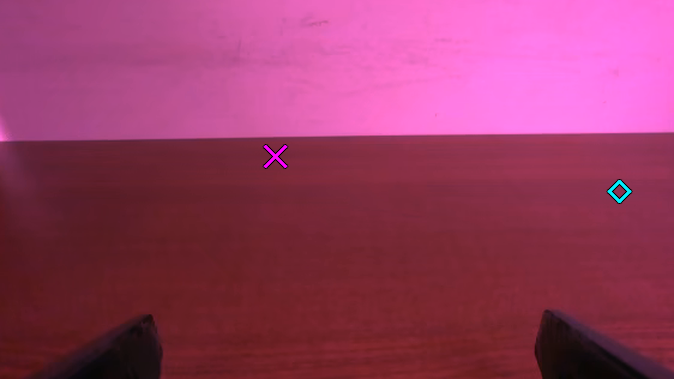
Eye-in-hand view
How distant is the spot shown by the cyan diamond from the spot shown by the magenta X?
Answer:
Around 45.3 centimeters
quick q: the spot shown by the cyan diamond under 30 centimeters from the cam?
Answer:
No
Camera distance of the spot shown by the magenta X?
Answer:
Around 56.7 centimeters
